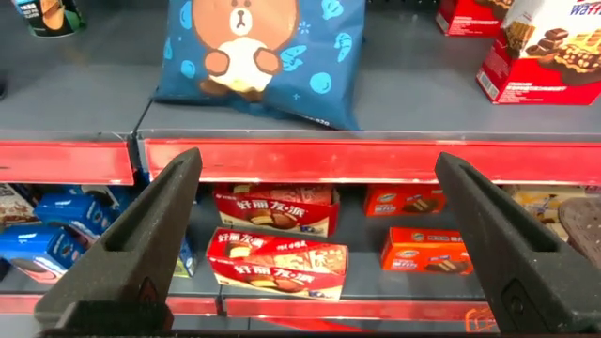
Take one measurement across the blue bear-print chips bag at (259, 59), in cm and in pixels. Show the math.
True span ~ 15.5 cm
Edges: (164, 54), (357, 65)
Span in pixels = sqrt((357 - 164)**2 + (65 - 54)**2) = 193 px
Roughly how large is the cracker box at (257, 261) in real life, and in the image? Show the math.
True span ~ 22.6 cm
Edges: (206, 254), (345, 274)
Span in pixels = sqrt((345 - 206)**2 + (274 - 254)**2) = 140 px
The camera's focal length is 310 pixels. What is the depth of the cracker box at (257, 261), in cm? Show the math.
Depth = focal length * true span / span in pixels = 310 * 22.6 / 140 = 50.0 cm
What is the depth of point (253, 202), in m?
0.590
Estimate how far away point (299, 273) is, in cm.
49.7
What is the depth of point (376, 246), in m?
0.628
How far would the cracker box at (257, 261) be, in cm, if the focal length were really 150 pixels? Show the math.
Depth = focal length * true span / span in pixels = 150 * 22.6 / 140 = 24.2 cm
